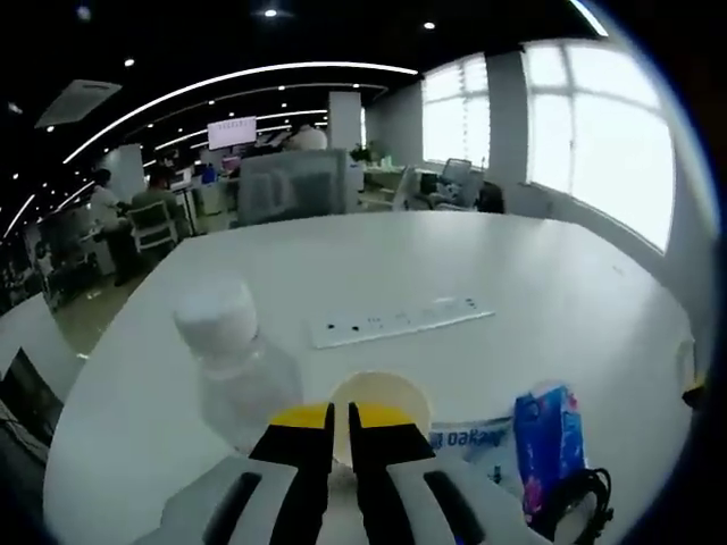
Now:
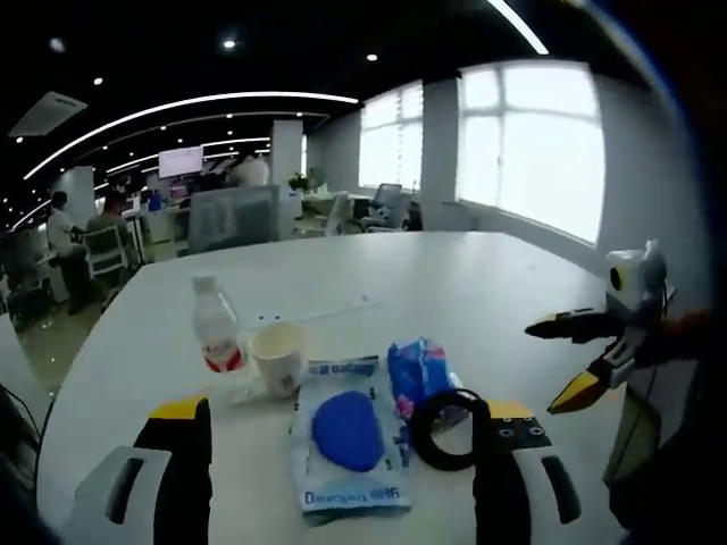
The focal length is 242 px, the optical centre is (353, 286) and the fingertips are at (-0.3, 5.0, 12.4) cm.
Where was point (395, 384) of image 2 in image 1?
[524, 456]
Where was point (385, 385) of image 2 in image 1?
[512, 458]
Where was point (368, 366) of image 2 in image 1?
[498, 432]
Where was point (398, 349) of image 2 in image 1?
[534, 400]
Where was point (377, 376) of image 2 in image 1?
[506, 445]
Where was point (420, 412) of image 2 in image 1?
[550, 503]
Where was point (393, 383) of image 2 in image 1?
[520, 453]
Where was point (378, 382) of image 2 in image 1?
[506, 454]
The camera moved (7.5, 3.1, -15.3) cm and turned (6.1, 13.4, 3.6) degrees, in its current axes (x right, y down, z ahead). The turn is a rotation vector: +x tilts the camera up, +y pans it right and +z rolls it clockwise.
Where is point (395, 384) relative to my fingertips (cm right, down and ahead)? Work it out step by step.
In image 1: (524, 456)
Lens distortion: too large to triangulate
Depth ≈ 30.8 cm
Right of the camera ≈ 5.9 cm
Down from the camera ≈ 13.3 cm
From the fingertips = (right, down, depth) - fingertips = (5.9, 13.3, 30.8) - (-0.3, 5.0, 12.4) = (6.2, 8.3, 18.4) cm
Would closing now pinch that exact spot? no
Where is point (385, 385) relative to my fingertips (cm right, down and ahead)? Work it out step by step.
In image 1: (512, 458)
Lens distortion: too large to triangulate
Depth ≈ 30.7 cm
Right of the camera ≈ 4.4 cm
Down from the camera ≈ 13.4 cm
From the fingertips = (right, down, depth) - fingertips = (4.4, 13.4, 30.7) - (-0.3, 5.0, 12.4) = (4.7, 8.4, 18.3) cm
Would closing now pinch that exact spot? no
